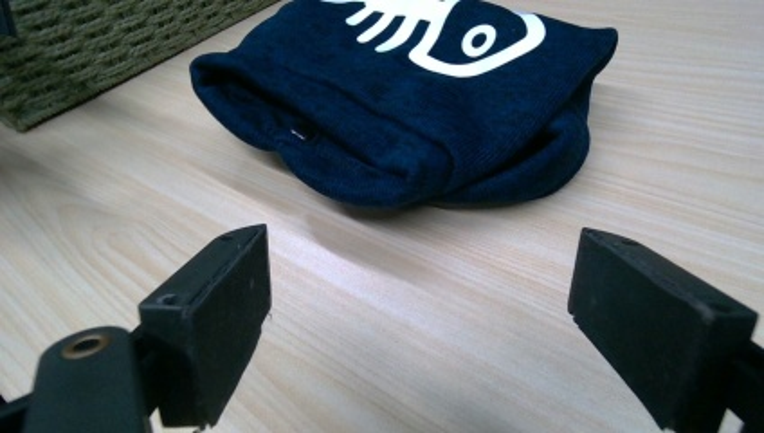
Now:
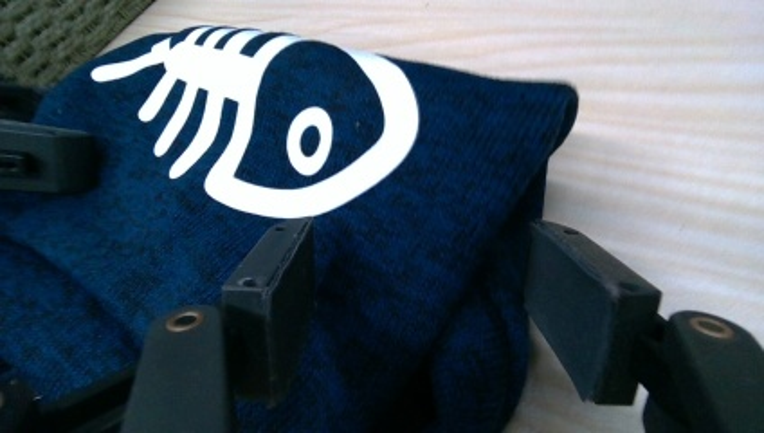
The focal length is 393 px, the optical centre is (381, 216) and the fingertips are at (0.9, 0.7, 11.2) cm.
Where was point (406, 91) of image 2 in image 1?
[538, 20]
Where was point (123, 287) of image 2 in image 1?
[369, 88]
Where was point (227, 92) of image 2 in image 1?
[422, 17]
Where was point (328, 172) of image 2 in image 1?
[491, 53]
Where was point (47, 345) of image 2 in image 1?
[331, 105]
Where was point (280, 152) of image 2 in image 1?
[457, 45]
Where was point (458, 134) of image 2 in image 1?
[566, 38]
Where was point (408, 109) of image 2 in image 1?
[540, 27]
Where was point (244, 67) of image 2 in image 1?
[436, 5]
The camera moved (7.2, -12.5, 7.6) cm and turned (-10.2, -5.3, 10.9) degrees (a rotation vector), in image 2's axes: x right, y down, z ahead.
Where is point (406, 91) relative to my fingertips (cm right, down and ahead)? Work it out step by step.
Match in image 1: (538, 20)
Lens distortion: small
With the camera's turn undone = (538, 20) rotated by (10.2, 5.3, -10.9) degrees = (550, -124)
Parallax in y = -124 − 91 = -215 px
Pixels from centre = -124 − 216 = -340 px
Depth = (focal length × move down − pixels from centre × move ahead) ÷ parallax = (393 × (-12.5) − (-340) × 7.6) ÷ (-215) = (-4912.5 − (-2584)) ÷ (-215) = -2328.5 ÷ (-215) = 10.8 cm
Right of the camera = (x − centre x) × depth ÷ focal length = (406 − 381) × 10.8 ÷ 393 = 0.7 cm
Down from the camera = (y − centre y) × depth ÷ focal length = (91 − 216) × 10.8 ÷ 393 = -3.4 cm
Offset = (right, down, depth) − fingertips = (0.7, -3.4, 10.8) − (0.9, 0.7, 11.2) = (-0.2, -4.1, -0.4) cm
If I closed now, would that point be between the fingertips? no
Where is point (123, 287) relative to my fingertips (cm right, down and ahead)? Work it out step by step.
Match in image 1: (369, 88)
Lens distortion: small
With the camera's turn undone = (369, 88) rotated by (10.2, 5.3, -10.9) degrees = (373, 7)
Parallax in y = 7 − 287 = -280 px
Pixels from centre = 7 − 216 = -209 px
Depth = (focal length × move down − pixels from centre × move ahead) ÷ parallax = (393 × (-12.5) − (-209) × 7.6) ÷ (-280) = (-4912.5 − (-1588.4)) ÷ (-280) = -3324.1 ÷ (-280) = 11.9 cm
Right of the camera = (x − centre x) × depth ÷ focal length = (123 − 381) × 11.9 ÷ 393 = -7.8 cm
Down from the camera = (y − centre y) × depth ÷ focal length = (287 − 216) × 11.9 ÷ 393 = 2.1 cm
Offset = (right, down, depth) − fingertips = (-7.8, 2.1, 11.9) − (0.9, 0.7, 11.2) = (-8.7, 1.4, 0.7) cm
If I closed now, would that point be between the fingertips? no
